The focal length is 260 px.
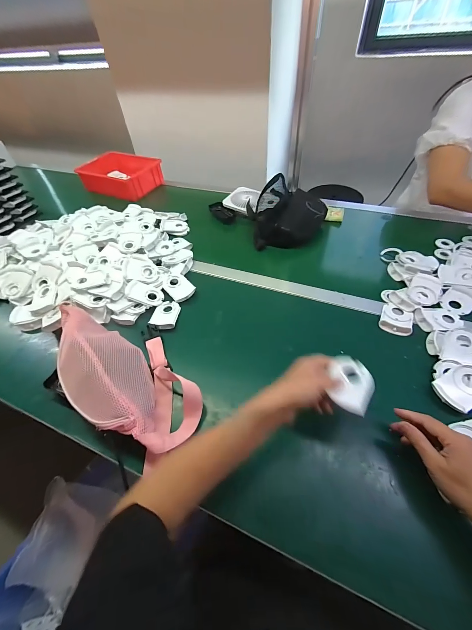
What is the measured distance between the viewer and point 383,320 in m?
0.531

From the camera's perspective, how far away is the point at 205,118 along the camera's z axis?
1.222 m

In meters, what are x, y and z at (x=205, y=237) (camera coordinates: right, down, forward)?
(-0.120, -0.298, 1.003)

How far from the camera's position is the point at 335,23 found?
114.5cm

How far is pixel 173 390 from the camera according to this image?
468 millimetres

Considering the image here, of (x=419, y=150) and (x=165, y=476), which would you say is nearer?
(x=165, y=476)

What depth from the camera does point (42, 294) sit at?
0.625 meters

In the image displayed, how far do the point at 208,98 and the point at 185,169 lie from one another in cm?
33.0

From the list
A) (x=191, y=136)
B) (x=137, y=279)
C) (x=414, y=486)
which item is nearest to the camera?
(x=414, y=486)

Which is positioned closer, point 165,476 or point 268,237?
point 165,476

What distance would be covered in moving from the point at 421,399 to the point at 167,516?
1.383 feet

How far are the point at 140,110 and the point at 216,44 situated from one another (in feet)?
1.486

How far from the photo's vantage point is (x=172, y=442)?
0.389 meters

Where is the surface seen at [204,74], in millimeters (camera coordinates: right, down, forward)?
(-134, -1016, 1096)

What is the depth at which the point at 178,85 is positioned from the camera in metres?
1.146

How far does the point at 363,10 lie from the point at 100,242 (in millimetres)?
1426

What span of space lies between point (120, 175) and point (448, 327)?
48.62 inches

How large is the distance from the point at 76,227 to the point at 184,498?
2.645 feet

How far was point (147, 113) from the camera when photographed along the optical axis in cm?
125.0

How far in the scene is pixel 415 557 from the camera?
0.310 meters

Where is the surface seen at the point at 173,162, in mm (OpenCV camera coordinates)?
(-334, -813, 1380)

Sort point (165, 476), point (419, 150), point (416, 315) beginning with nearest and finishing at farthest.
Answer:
point (165, 476)
point (416, 315)
point (419, 150)

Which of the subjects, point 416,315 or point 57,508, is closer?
point 416,315
